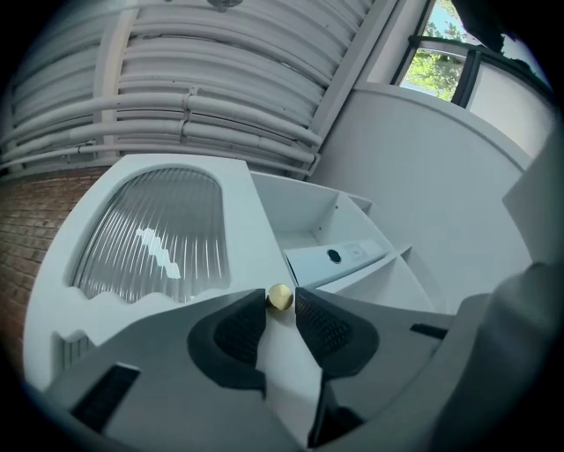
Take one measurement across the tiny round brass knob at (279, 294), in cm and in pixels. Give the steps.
Actual span ≈ 2.0 cm
Edge pixels: (279, 283), (279, 310)
Span in the image = 310 − 283 = 27 px
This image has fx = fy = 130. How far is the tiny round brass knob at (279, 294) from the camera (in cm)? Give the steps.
Distance from the camera = focal length × actual span / span in the image = 130 × 2.0 / 27 = 9.6 cm
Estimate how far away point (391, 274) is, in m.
0.35
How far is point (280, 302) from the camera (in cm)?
8.9
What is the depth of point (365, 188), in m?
0.87
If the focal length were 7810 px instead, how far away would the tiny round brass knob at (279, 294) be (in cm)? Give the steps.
Distance from the camera = focal length × actual span / span in the image = 7810 × 2.0 / 27 = 578.5 cm
